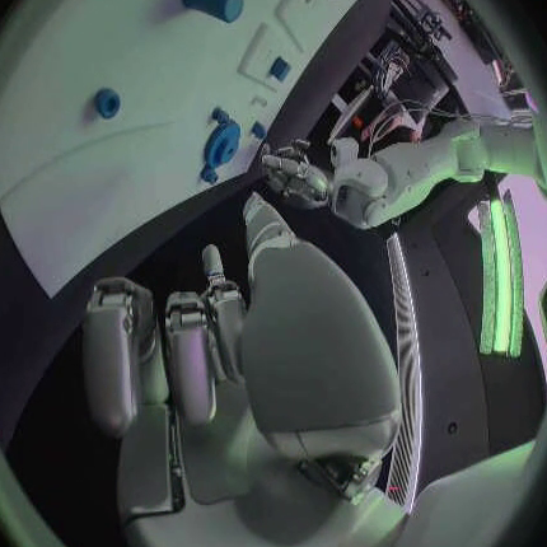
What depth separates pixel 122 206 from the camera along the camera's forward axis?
12.5 cm

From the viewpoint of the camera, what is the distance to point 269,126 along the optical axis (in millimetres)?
297

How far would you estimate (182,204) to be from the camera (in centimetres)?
24.6

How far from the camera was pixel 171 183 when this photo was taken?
17.7cm

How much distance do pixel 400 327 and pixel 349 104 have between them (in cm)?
179.1

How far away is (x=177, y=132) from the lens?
131 mm

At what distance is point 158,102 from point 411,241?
9.226 ft

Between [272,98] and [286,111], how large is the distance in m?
0.103

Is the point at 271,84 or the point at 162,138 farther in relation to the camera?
the point at 271,84

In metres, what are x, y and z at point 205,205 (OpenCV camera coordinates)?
(-0.141, -0.115, 0.329)

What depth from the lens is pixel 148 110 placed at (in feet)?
0.271

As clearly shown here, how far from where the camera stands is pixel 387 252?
2.178 metres

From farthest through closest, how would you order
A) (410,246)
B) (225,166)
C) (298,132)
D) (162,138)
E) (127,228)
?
(410,246), (298,132), (225,166), (127,228), (162,138)

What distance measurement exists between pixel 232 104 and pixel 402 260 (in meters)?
2.498

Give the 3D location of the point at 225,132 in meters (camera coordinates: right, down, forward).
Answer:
(-0.058, -0.142, 0.183)

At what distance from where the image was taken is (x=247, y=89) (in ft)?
0.550

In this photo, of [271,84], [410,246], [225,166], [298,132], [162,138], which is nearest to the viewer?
[162,138]

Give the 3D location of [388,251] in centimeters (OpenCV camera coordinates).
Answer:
(169.6, -26.4, 219.9)

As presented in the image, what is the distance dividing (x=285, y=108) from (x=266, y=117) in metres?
0.074

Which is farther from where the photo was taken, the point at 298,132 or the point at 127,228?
the point at 298,132

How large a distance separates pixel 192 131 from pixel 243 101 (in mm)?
83

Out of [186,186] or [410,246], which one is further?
[410,246]

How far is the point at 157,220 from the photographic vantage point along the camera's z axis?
20.9 cm
